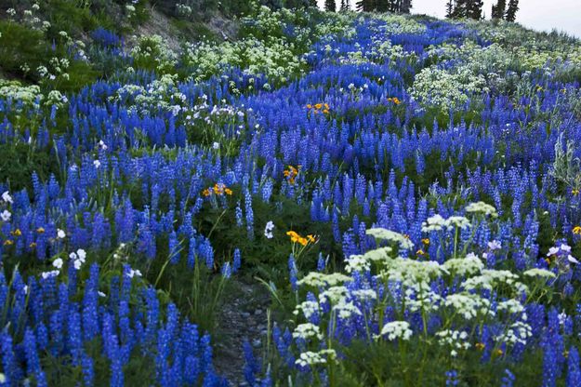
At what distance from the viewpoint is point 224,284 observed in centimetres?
422

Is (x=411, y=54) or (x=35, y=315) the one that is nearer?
(x=35, y=315)

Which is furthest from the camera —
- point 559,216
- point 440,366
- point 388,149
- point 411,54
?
point 411,54

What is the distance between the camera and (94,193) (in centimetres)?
502

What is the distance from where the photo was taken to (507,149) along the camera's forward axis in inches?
274

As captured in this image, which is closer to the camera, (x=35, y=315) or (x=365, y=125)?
(x=35, y=315)

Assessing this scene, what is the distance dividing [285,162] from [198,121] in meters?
2.02

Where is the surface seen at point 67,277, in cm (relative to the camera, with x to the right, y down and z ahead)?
(-131, 50, 357)

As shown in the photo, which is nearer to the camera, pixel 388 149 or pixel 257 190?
pixel 257 190

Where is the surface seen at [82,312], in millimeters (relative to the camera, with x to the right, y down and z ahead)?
(-1194, 679, 3473)

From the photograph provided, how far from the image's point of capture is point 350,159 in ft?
22.8

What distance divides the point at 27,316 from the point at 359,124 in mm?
5349

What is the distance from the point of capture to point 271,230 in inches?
198

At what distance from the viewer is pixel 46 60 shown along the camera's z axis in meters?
9.38

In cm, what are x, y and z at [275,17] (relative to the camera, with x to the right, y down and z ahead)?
(-47, -562, 1933)

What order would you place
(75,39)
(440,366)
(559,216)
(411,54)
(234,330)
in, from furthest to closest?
1. (411,54)
2. (75,39)
3. (559,216)
4. (234,330)
5. (440,366)

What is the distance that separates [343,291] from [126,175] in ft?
10.6

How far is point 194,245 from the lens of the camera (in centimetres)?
439

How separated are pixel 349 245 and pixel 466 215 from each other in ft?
4.10

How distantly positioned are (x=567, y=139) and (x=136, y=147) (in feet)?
17.0

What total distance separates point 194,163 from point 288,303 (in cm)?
227

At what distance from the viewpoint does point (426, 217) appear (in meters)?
5.01

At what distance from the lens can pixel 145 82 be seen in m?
10.2
